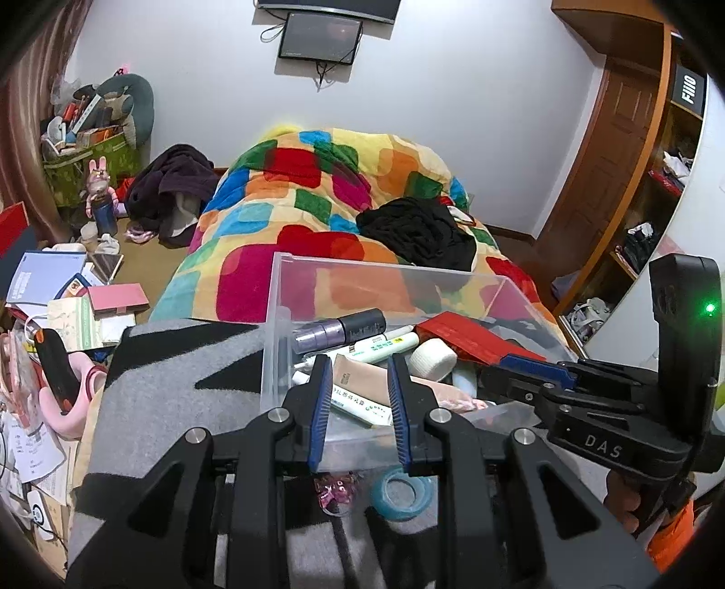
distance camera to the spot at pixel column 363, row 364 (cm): 20.7
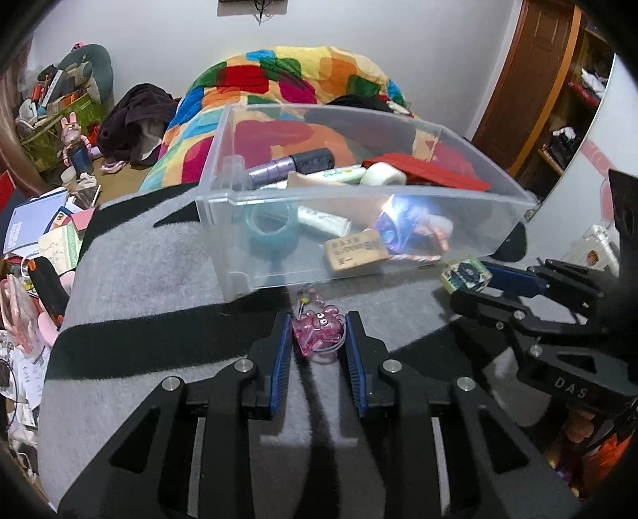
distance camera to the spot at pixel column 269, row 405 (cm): 6.4
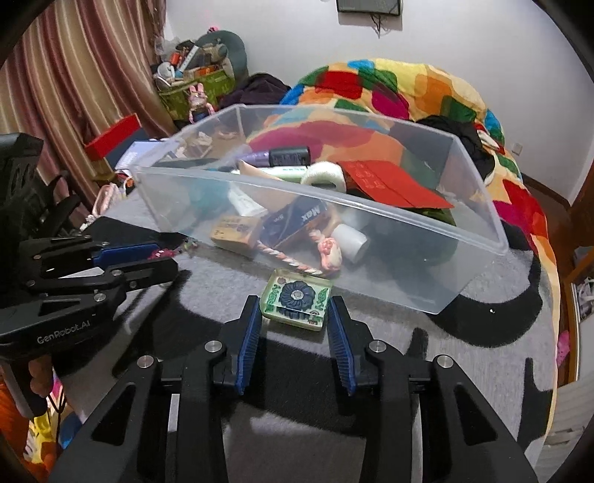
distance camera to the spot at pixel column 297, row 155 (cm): 22.8
